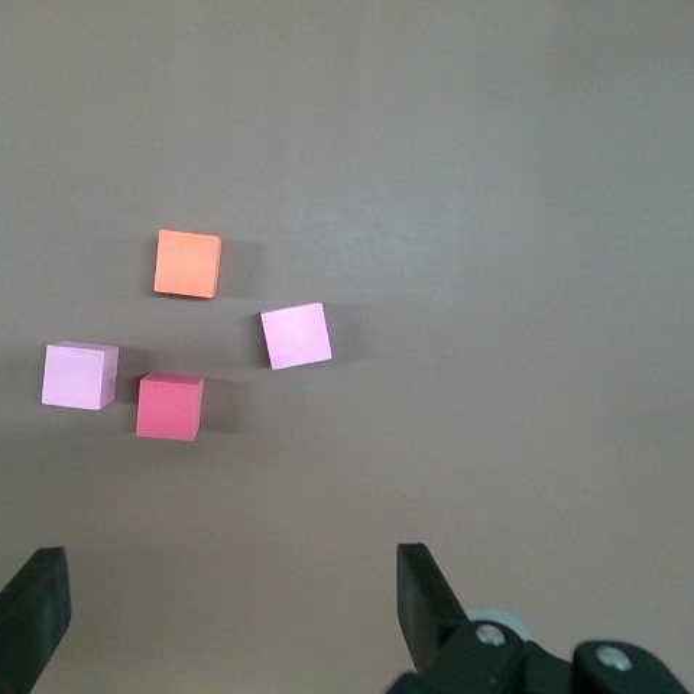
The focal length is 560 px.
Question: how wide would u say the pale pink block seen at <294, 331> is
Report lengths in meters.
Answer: approximately 0.061 meters

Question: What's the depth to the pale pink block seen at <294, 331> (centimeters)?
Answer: approximately 56.7 centimeters

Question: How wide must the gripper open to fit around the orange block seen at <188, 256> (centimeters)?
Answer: approximately 6.1 centimeters

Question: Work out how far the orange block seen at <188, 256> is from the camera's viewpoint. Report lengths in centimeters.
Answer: approximately 55.8 centimeters

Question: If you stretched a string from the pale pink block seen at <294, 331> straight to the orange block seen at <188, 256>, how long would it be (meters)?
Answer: approximately 0.129 meters

